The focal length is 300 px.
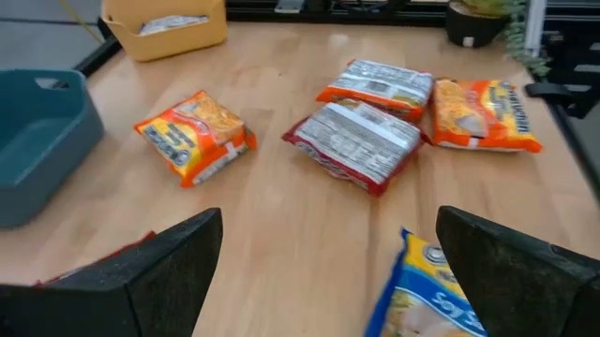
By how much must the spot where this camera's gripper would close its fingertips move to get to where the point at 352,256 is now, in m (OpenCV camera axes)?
(0.036, 0.060, 0.174)

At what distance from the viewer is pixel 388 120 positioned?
0.350m

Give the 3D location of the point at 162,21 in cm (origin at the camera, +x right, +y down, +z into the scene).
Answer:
(-26.7, -28.8, 57.6)

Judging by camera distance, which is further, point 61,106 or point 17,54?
point 17,54

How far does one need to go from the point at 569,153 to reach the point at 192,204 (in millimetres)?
439

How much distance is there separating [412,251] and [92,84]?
553mm

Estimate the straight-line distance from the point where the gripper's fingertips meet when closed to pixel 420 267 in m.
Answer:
0.163

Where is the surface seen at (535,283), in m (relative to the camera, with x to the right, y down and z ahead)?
(0.052, 0.025, 0.067)

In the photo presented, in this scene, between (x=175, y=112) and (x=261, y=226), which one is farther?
(x=175, y=112)

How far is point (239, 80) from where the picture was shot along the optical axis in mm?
490

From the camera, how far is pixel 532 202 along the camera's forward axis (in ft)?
1.023

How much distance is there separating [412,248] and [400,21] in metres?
0.489

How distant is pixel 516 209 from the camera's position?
0.307 meters

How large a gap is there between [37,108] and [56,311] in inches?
20.12

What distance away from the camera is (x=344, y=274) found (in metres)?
0.273

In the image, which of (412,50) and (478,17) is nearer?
(478,17)

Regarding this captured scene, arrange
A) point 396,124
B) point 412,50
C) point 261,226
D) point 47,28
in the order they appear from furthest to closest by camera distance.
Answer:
point 47,28
point 412,50
point 396,124
point 261,226

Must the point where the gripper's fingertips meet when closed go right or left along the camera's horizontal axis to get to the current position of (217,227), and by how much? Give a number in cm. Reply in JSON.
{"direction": "left", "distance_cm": 3.9}

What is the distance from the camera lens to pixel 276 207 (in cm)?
32.5

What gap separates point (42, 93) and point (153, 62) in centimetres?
18.5

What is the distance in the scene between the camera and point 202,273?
0.091m

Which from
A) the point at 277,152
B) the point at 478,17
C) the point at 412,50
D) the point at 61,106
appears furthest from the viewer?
the point at 412,50

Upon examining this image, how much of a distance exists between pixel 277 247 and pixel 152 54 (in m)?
0.443

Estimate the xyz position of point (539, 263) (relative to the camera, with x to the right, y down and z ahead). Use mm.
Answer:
(52, 20, 66)

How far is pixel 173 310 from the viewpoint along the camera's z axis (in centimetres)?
7.6

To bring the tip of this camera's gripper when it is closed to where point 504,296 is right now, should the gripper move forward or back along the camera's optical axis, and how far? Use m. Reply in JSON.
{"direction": "back", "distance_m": 0.034}

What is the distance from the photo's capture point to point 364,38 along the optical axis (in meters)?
0.559
